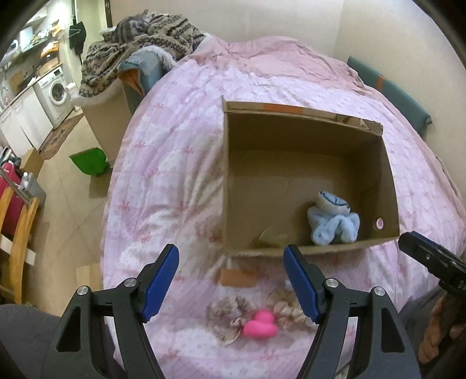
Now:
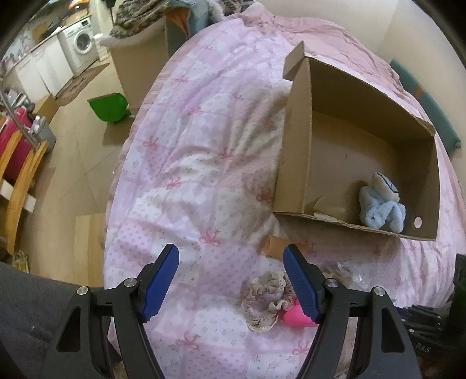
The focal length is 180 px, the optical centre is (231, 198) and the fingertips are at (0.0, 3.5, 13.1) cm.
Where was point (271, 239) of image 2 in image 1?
[223, 272]
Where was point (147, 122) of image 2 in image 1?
[118, 189]
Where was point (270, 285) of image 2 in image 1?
[226, 307]
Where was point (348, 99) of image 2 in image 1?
[277, 133]
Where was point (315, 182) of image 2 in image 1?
[259, 216]
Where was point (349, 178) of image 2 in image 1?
[294, 203]
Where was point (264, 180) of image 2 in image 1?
[214, 224]
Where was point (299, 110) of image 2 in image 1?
[226, 160]
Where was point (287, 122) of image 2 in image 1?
[224, 171]
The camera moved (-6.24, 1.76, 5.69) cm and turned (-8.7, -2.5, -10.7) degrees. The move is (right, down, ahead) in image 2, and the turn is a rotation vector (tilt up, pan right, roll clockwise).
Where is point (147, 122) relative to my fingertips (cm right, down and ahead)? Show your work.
Same point in image 1: (118, 189)
Lens distortion: too large to triangulate
Depth ≈ 24.4 cm
Right of the camera ≈ -13.2 cm
Down from the camera ≈ -12.0 cm
From the fingertips = (right, down, depth) − fingertips = (-13.2, -12.0, 24.4) − (0.0, 3.5, 13.1) = (-13.2, -15.5, 11.3) cm
Between the fingers? no
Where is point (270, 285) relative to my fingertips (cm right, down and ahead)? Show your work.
Same point in image 1: (226, 307)
Lens distortion: too large to triangulate
Depth ≈ 16.8 cm
Right of the camera ≈ 4.2 cm
Down from the camera ≈ 9.1 cm
From the fingertips = (right, down, depth) − fingertips = (4.2, 9.1, 16.8) − (0.0, 3.5, 13.1) = (4.2, 5.6, 3.7) cm
Between the fingers? no
